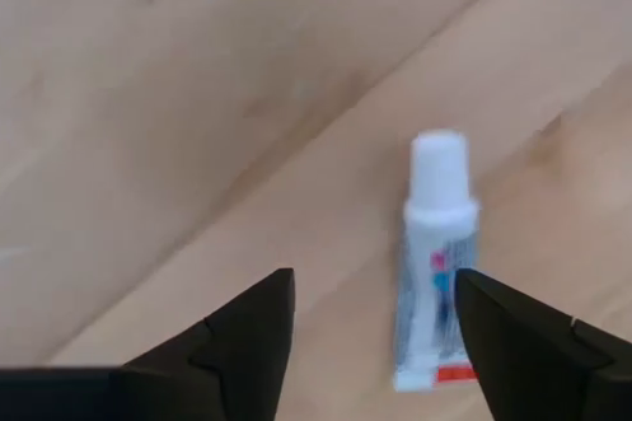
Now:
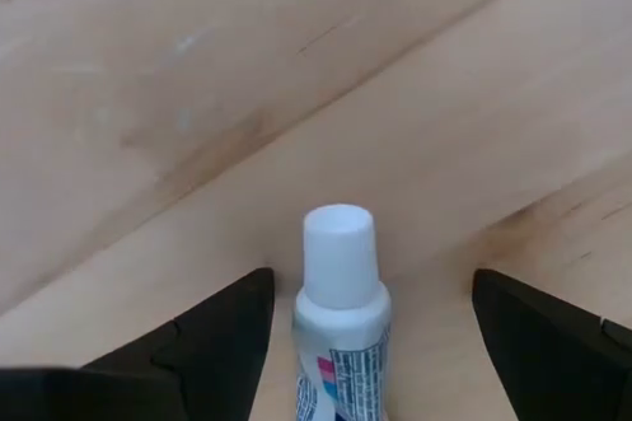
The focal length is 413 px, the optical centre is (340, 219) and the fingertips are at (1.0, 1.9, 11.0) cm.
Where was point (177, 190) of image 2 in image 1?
[296, 144]
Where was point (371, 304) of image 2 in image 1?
[465, 205]
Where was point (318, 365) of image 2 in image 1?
[430, 259]
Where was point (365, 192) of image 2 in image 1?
[443, 118]
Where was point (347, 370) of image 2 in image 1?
[455, 257]
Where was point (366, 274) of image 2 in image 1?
[460, 181]
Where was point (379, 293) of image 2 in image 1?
[470, 192]
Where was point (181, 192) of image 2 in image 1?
[299, 146]
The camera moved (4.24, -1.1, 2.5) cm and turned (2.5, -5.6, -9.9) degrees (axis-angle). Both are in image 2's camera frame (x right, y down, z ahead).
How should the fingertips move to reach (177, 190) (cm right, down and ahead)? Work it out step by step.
In image 1: (296, 144)
Lens distortion: small
With the camera's turn undone = (296, 144) rotated by (-2.5, 5.6, 9.9) degrees = (348, 160)
Shift in x = 348 - 177 = 171 px
Pixels from centre = 348 - 340 = 8 px
Depth = (focal length * move right - pixels from centre * move ahead) / shift = (413 * 4.24 - 8 * 2.5) / 171 = (1751.12 - 20) / 171 = 1731.12 / 171 = 10.1 cm
Right of the camera = (x - centre x) * depth / focal length = (177 - 340) * 10.1 / 413 = -4.0 cm
Down from the camera = (y - centre y) * depth / focal length = (190 - 219) * 10.1 / 413 = -0.7 cm
Offset = (right, down, depth) - fingertips = (-4.0, -0.7, 10.1) - (1.0, 1.9, 11.0) = (-5.0, -2.6, -0.9) cm
Would the fingertips close on that exact spot? no
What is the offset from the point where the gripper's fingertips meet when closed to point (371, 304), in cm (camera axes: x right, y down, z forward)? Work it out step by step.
In image 1: (465, 205)
Lens distortion: small
With the camera's turn undone = (465, 205) rotated by (-2.5, 5.6, 9.9) degrees = (509, 249)
Shift in x = 509 - 371 = 138 px
Pixels from centre = 509 - 340 = 169 px
Depth = (focal length * move right - pixels from centre * move ahead) / shift = (413 * 4.24 - 169 * 2.5) / 138 = (1751.12 - 422.5) / 138 = 1328.62 / 138 = 9.6 cm
Right of the camera = (x - centre x) * depth / focal length = (371 - 340) * 9.6 / 413 = 0.7 cm
Down from the camera = (y - centre y) * depth / focal length = (304 - 219) * 9.6 / 413 = 2.0 cm
Offset = (right, down, depth) - fingertips = (0.7, 2.0, 9.6) - (1.0, 1.9, 11.0) = (-0.3, 0.1, -1.4) cm
Would the fingertips close on that exact spot? yes
